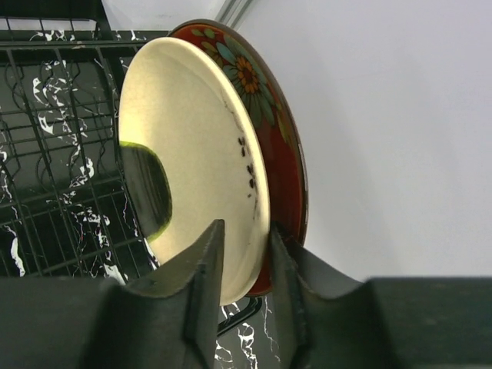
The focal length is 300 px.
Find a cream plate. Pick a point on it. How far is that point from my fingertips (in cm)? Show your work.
Where the fingertips would meet: at (245, 227), depth: about 14.9 cm
Cream plate: at (183, 111), depth: about 18.2 cm
Forward = object depth - fingertip depth = 18.2 - 14.9 = 3.3 cm
Right of the fingertips: about -3.8 cm
Down from the fingertips: about -6.5 cm
Straight-line distance = sqrt(forward^2 + right^2 + down^2) = sqrt(3.3^2 + (-3.8)^2 + (-6.5)^2) = 8.2 cm
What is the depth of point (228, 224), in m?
0.169
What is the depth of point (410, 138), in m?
0.332
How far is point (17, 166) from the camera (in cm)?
36.5
